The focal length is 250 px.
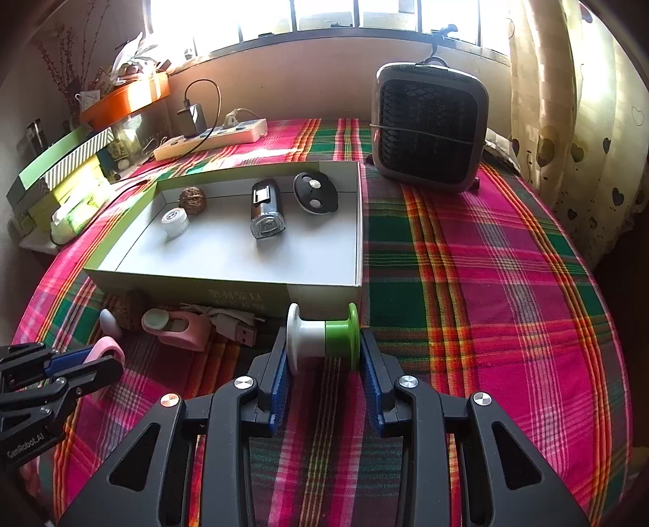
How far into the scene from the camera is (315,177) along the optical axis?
0.219 metres

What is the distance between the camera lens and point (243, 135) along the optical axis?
376 millimetres

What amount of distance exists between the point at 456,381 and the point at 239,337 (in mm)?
128

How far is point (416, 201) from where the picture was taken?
22.4 centimetres

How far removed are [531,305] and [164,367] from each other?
26.7 centimetres

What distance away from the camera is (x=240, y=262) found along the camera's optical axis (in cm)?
18.7

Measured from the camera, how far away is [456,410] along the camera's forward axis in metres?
0.065

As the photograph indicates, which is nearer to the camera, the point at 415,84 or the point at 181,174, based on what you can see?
the point at 415,84

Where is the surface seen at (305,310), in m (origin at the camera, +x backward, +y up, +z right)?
(-0.140, -0.022, -0.009)

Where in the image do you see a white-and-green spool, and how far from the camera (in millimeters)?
(323, 338), 103 millimeters

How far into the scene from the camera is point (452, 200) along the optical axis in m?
0.228

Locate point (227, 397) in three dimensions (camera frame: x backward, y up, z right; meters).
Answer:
(-0.070, -0.041, -0.031)

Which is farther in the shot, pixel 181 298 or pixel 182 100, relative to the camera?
pixel 182 100

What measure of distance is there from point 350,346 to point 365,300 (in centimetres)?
5.9

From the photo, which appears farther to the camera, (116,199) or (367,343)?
(116,199)

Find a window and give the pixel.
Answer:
(324, 16)

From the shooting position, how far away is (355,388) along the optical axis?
0.399 feet

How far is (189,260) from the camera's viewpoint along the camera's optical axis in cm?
19.3

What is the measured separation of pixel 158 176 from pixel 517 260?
0.518 metres

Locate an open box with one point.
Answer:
[227, 279]
